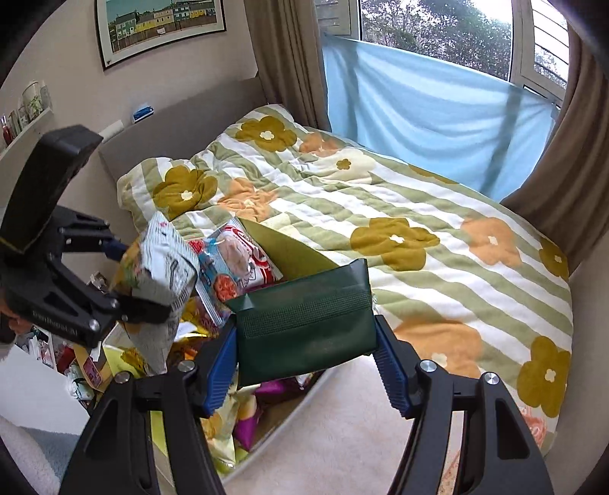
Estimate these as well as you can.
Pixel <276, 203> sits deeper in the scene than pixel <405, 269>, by 231 mm.
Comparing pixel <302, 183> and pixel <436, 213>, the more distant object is pixel <302, 183>.
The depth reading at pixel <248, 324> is 120 mm.
